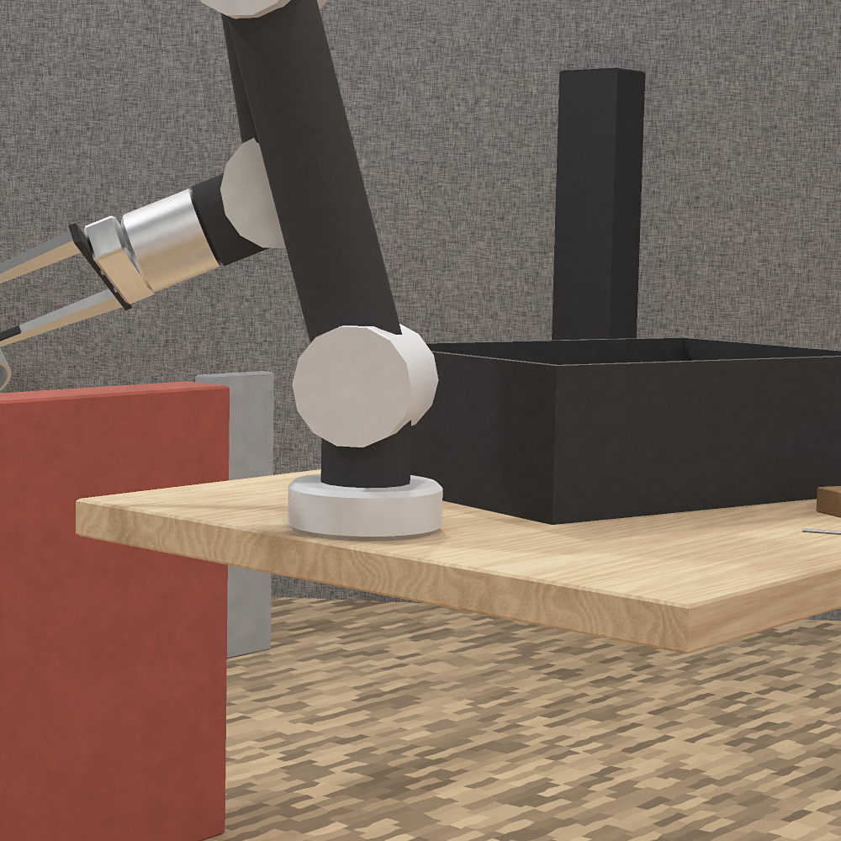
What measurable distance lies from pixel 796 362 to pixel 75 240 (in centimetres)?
59.8

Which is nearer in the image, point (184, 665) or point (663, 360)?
point (663, 360)

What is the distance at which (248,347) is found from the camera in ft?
15.39

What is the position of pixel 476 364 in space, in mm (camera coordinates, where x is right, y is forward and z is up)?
(44, 1438, 44)

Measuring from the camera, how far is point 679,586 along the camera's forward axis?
1.14m

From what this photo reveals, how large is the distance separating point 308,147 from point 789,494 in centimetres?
52.0

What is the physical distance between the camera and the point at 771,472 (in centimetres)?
150.4

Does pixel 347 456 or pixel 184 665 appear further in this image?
pixel 184 665

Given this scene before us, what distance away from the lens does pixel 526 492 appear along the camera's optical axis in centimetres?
139.3

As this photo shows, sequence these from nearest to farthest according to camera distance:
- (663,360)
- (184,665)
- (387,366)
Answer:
1. (387,366)
2. (663,360)
3. (184,665)

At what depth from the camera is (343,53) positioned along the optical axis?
4589 millimetres

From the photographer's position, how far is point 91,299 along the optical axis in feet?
4.68

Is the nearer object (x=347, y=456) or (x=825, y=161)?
(x=347, y=456)

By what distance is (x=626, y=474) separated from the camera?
1.41 m

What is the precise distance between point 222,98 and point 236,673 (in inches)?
60.66

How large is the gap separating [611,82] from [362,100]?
2.081ft

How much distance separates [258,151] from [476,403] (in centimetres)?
26.6

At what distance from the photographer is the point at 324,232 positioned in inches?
50.59

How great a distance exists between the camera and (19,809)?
256.4 centimetres

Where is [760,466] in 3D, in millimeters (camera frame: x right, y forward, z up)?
(279, 1496, -38)

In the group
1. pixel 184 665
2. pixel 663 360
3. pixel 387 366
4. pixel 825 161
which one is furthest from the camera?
pixel 825 161

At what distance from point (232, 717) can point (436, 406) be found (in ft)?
7.21

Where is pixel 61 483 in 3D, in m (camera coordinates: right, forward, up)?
(-0.507, 2.573, -0.090)
